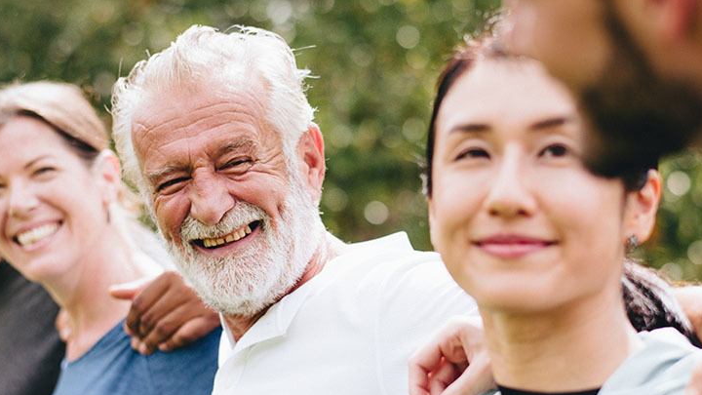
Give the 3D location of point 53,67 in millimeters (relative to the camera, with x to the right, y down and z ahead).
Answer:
(-2448, -1065, 9595)

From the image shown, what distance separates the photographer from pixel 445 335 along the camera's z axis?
203 cm

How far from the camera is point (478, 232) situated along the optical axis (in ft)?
5.43

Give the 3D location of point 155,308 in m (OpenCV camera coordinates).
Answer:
(-0.48, 0.27, 2.81)

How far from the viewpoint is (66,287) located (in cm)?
323

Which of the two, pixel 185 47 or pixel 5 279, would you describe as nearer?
pixel 185 47

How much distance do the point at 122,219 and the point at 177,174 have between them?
3.25ft

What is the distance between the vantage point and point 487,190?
5.42 ft

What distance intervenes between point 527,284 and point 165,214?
1195mm

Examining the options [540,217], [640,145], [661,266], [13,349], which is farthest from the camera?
[661,266]

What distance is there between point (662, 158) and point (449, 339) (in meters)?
0.87

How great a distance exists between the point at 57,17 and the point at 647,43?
911 centimetres

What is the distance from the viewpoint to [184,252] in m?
2.60

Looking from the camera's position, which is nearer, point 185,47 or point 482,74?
point 482,74

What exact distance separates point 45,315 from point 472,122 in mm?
2342

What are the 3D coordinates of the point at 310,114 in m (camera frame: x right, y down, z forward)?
(-0.09, -0.19, 2.66)

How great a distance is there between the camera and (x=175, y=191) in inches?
101

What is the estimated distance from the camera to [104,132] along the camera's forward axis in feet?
11.8

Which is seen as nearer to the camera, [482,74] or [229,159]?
[482,74]

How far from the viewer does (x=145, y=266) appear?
11.2 feet

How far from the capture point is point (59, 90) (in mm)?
3538

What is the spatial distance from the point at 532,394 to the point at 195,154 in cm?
109

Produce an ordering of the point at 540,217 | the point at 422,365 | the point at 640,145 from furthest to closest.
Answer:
the point at 422,365, the point at 540,217, the point at 640,145
